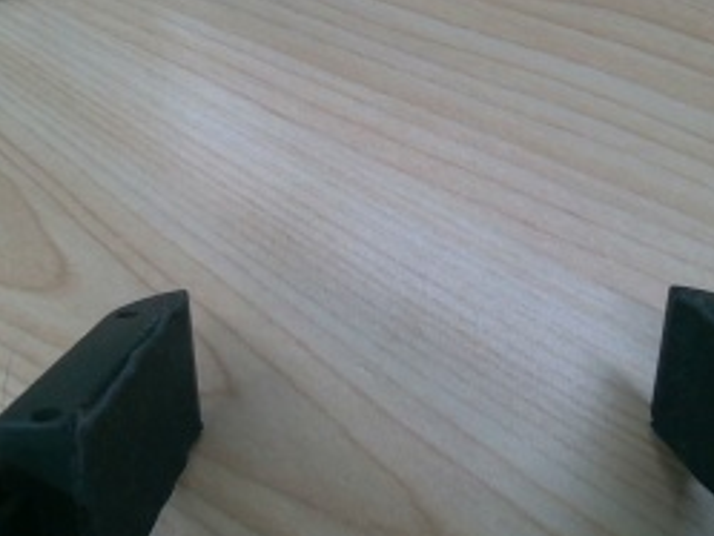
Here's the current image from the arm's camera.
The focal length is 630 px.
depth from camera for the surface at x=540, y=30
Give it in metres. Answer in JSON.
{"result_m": 0.152}
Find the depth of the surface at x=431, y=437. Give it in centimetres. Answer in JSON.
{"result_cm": 10.3}
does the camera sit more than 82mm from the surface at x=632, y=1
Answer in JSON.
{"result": true}
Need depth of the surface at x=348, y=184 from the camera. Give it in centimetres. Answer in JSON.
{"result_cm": 12.9}
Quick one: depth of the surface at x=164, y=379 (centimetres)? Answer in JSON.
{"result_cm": 7.8}
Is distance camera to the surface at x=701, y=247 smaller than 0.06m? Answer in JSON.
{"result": false}
